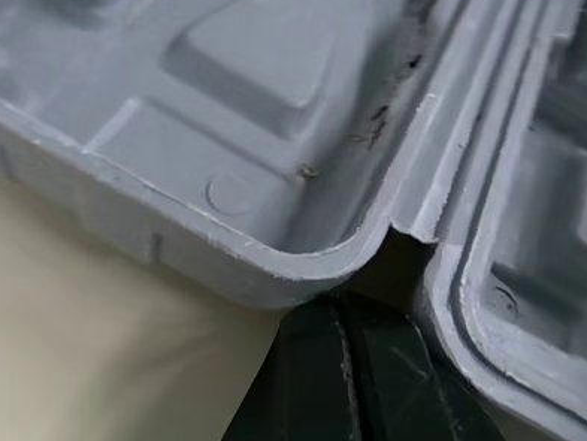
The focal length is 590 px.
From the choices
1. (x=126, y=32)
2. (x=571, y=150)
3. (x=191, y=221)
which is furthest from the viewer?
(x=571, y=150)

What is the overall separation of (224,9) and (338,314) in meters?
0.06

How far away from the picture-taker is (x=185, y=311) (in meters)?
0.09

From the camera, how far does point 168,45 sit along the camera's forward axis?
0.338ft

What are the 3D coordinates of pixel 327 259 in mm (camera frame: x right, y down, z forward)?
(4, 5, 73)

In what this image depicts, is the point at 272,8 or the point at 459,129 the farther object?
the point at 272,8

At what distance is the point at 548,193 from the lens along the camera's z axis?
0.384 ft

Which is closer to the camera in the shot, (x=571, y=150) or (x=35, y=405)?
(x=35, y=405)

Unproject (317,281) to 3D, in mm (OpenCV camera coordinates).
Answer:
(3, 8, 73)

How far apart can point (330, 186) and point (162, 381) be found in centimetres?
4.1

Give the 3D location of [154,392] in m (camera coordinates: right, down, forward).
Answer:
(-0.020, 0.025, 0.084)

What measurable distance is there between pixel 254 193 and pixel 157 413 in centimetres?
3.8

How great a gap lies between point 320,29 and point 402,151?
0.135 ft

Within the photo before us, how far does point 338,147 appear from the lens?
10.5 centimetres

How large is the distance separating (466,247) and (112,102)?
60mm

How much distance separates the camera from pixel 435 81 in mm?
97

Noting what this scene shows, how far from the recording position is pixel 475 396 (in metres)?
0.07

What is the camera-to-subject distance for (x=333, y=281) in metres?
0.07

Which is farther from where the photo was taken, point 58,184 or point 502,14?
point 502,14

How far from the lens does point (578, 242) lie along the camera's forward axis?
0.346ft

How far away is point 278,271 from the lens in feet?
0.24

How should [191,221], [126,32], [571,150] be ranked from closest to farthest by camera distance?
[191,221] < [126,32] < [571,150]
